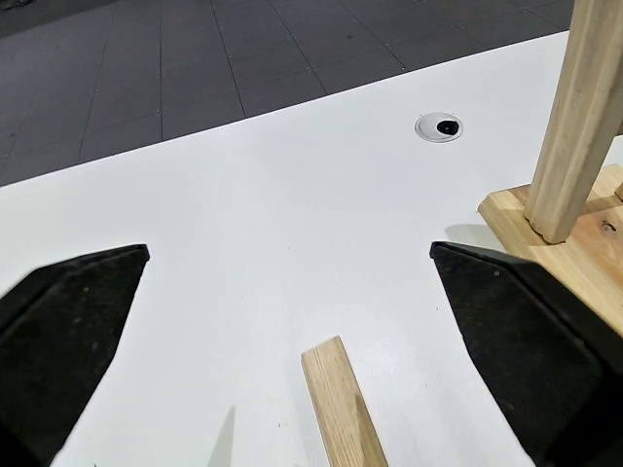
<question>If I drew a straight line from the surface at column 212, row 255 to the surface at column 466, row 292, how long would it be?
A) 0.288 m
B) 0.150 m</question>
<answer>A</answer>
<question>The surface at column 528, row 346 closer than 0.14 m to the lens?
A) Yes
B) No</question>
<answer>A</answer>
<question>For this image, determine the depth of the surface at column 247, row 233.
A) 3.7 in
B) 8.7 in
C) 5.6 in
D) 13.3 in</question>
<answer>D</answer>
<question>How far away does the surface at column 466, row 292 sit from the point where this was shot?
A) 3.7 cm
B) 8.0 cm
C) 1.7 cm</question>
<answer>B</answer>
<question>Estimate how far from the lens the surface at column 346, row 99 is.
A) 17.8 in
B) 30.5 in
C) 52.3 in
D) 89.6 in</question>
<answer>A</answer>
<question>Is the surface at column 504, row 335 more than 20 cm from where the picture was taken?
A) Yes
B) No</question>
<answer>B</answer>
